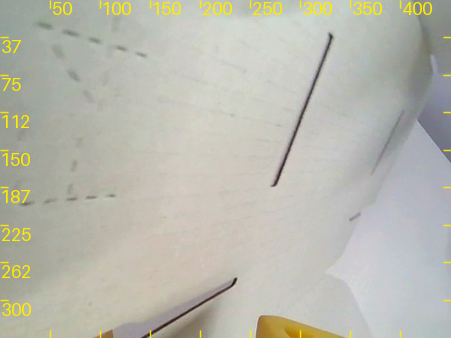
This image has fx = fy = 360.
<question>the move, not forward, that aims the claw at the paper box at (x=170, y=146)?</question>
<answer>0.5 cm to the left, then 5.2 cm up</answer>
